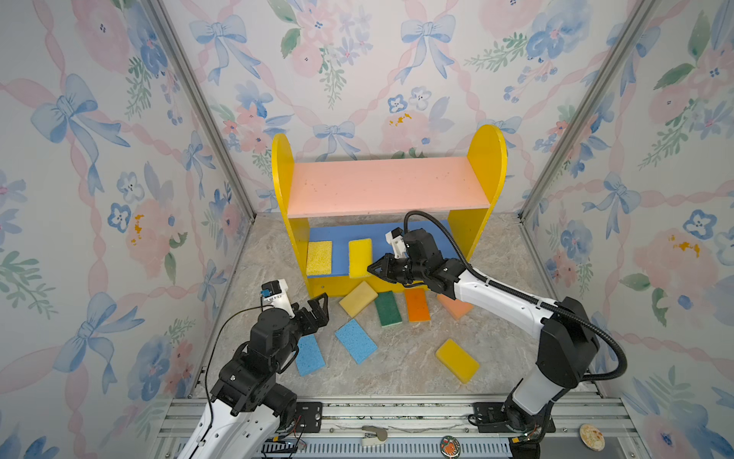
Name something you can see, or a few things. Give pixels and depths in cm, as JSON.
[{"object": "orange scrub sponge", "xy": [417, 301], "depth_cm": 96.2}, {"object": "dark green scrub sponge", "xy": [385, 304], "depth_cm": 94.6}, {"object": "pale yellow sponge", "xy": [362, 295], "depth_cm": 96.1}, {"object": "pink upper shelf board", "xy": [455, 190], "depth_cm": 88.6}]
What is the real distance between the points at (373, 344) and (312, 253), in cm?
33.8
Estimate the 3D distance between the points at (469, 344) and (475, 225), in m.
0.384
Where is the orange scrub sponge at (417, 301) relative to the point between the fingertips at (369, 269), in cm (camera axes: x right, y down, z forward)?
16.1, 12.4, 14.8
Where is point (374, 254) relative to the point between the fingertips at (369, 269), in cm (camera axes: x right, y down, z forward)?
1.4, -4.0, 1.8
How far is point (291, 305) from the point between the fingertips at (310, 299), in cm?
5.0
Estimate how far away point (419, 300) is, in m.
0.960
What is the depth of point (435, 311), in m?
0.953
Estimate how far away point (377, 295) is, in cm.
95.4
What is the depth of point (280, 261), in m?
1.078
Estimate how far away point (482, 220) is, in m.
0.736
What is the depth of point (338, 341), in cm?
88.4
